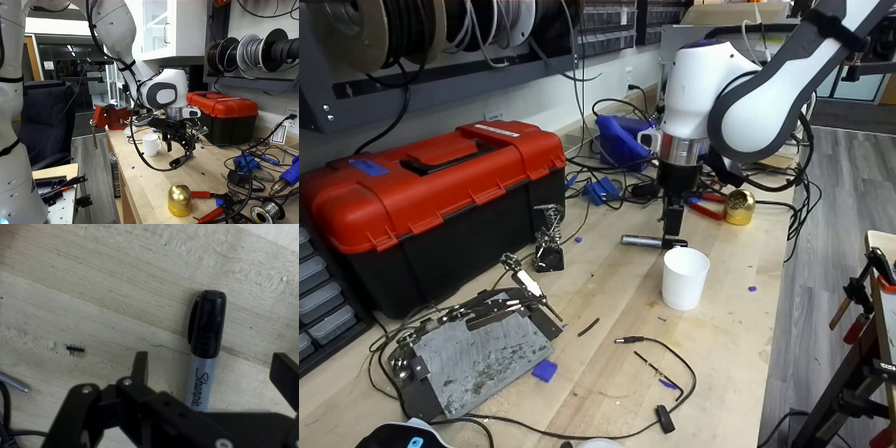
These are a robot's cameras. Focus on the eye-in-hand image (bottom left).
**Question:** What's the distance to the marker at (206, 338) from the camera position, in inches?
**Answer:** 6.6 inches

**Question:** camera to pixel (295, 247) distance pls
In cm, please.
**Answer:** 15.7 centimetres

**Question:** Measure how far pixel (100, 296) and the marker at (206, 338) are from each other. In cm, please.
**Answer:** 9.0 centimetres

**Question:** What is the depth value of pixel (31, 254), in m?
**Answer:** 0.179 metres

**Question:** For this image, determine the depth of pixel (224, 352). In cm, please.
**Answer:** 19.5 centimetres

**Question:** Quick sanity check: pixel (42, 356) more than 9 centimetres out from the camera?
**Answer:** yes

